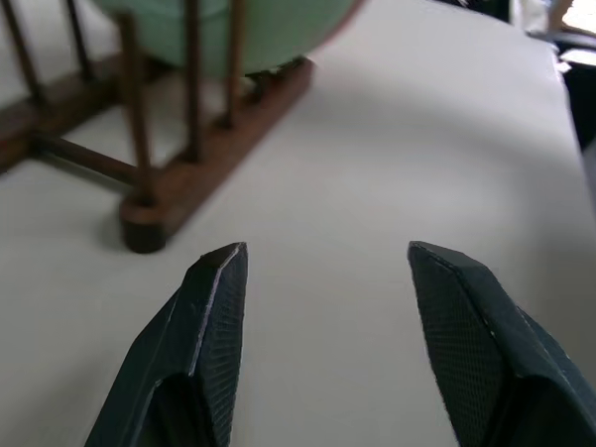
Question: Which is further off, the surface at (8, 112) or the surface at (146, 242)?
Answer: surface at (8, 112)

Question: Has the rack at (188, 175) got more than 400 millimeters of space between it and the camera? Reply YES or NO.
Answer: NO

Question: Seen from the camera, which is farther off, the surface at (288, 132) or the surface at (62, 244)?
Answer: surface at (288, 132)

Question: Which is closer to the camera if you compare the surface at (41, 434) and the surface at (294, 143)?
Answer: surface at (41, 434)

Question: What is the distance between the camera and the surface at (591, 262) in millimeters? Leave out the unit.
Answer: 223

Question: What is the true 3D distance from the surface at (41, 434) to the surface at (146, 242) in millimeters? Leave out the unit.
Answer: 80

